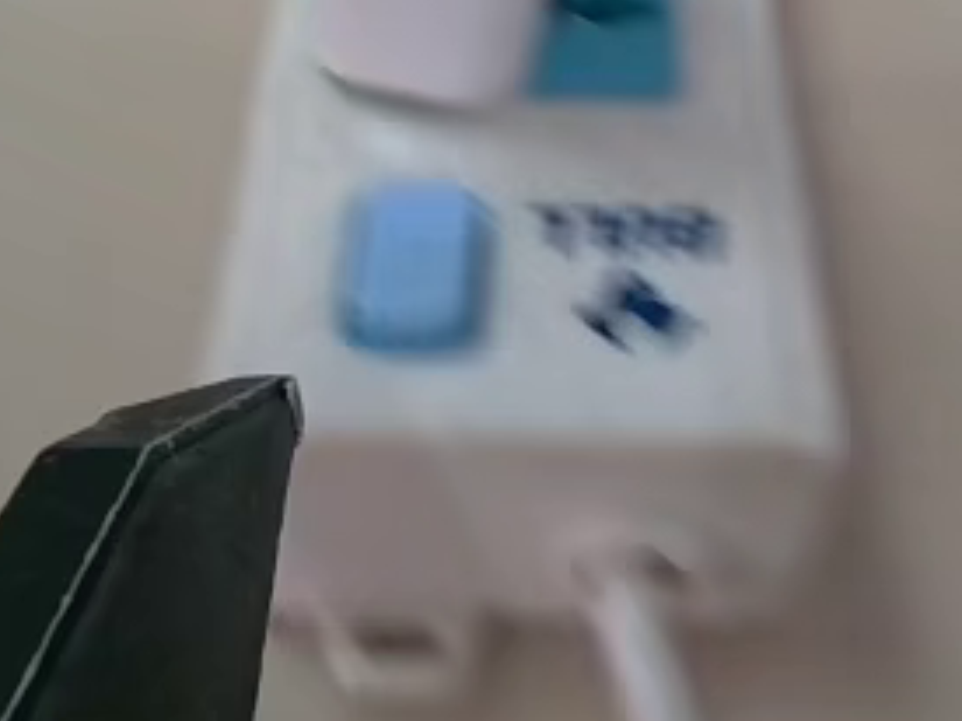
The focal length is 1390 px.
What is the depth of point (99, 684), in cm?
6.4
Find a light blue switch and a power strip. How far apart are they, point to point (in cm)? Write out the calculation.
Light blue switch: pixel (421, 236), depth: about 13.6 cm
Power strip: pixel (543, 316), depth: about 13.4 cm
Difference across the image: about 1.4 cm
Depth difference = 13.6 - 13.4 = 0.2 cm
Distance = sqrt(difference across the image^2 + depth difference^2) = sqrt(1.4^2 + 0.2^2) = 1.4 cm
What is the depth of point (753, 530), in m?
0.135
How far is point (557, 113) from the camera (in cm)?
15.2
